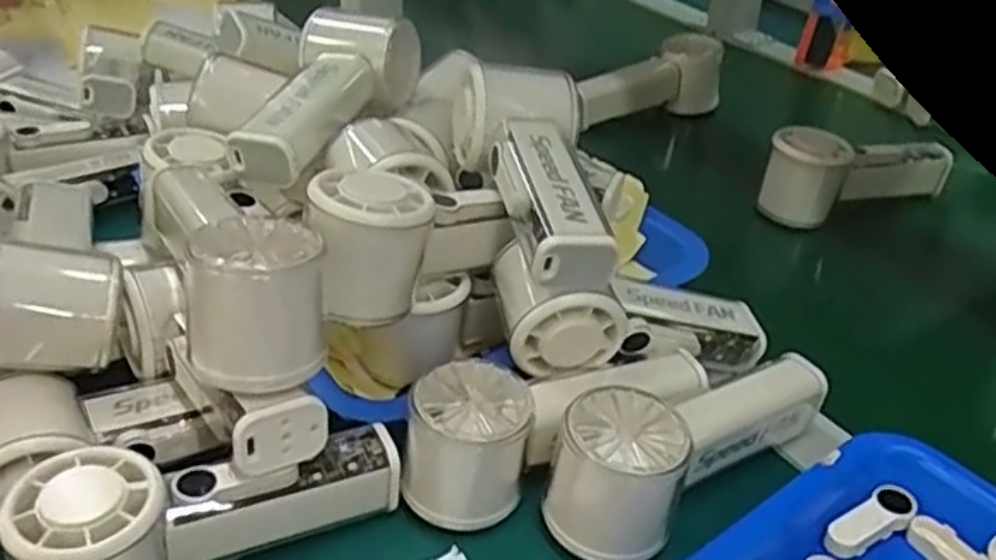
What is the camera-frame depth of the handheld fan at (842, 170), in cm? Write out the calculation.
Edge pixels: (765, 168), (941, 189)
True span across the view ≈ 13.2 cm
Apparent span = √((941 - 765)² + (189 - 168)²) = 177 px
Focal length ≈ 850 px
Distance from the camera = focal length · true span / apparent span = 850 · 13.2 / 177 = 63.4 cm
